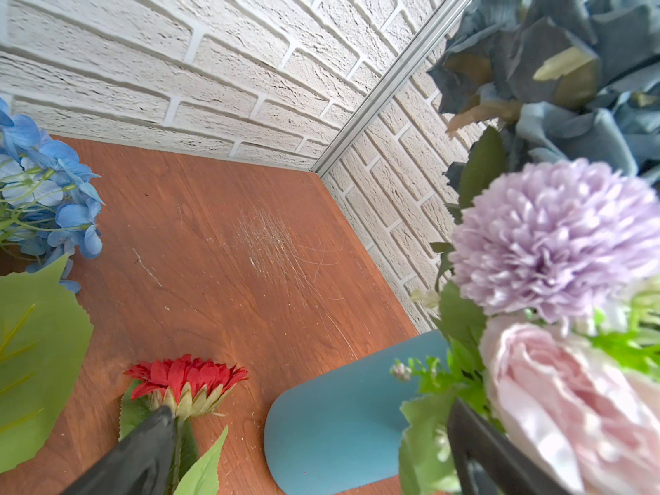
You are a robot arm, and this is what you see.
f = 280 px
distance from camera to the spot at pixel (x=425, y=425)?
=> Around 5 inches
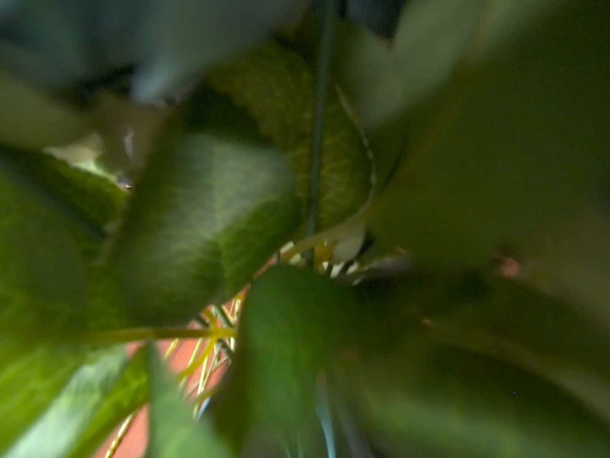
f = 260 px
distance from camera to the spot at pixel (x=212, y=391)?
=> Around 3 inches
